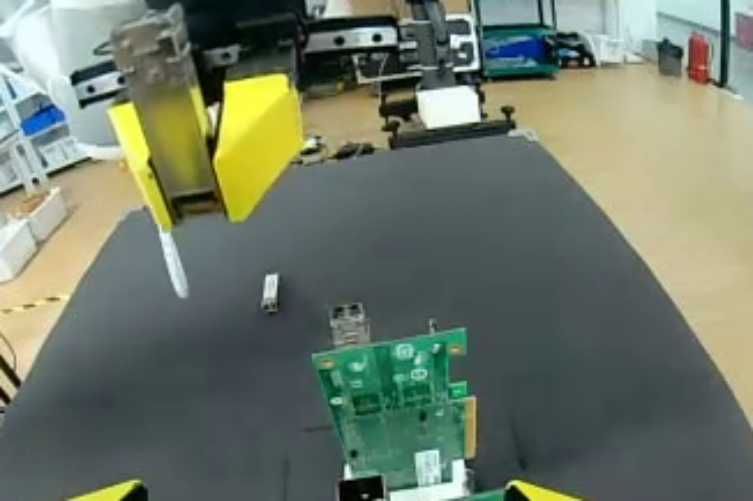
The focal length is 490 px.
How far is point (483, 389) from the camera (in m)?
0.351
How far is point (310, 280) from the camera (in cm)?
50.2
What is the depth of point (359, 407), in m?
0.222
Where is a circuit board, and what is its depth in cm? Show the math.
Location: (398, 405)
Opposite edges: (335, 424), (467, 403)
Apparent size = √((467 - 335)² + (424 - 403)²) = 134 px
Real size ≈ 6.4 cm
Depth = focal length × real size / apparent size = 490 × 6.4 / 134 = 23.4 cm
